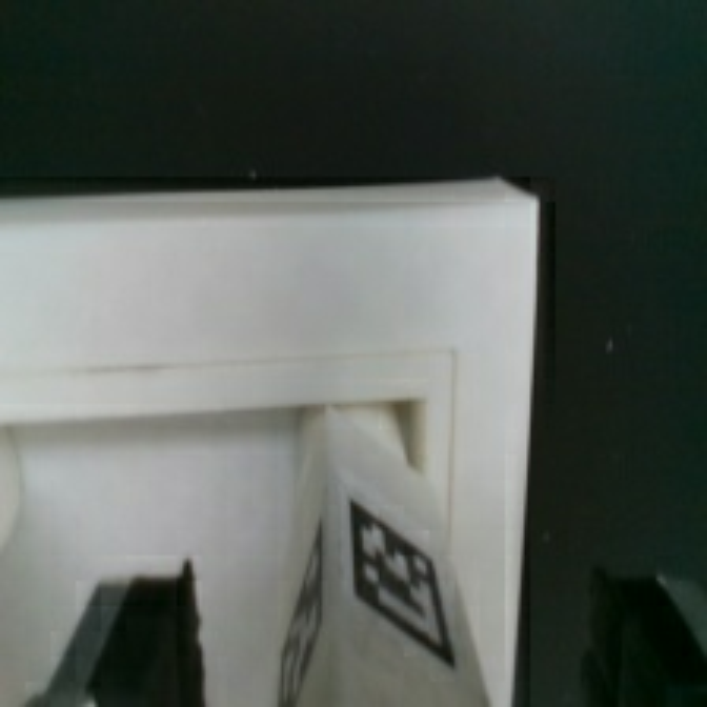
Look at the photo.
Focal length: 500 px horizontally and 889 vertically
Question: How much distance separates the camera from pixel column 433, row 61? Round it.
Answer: 14 cm, roughly.

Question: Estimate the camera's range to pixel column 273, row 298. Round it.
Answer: Close to 12 cm.

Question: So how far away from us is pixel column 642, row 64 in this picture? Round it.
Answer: Roughly 15 cm from the viewpoint.

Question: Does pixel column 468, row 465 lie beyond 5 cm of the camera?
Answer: Yes

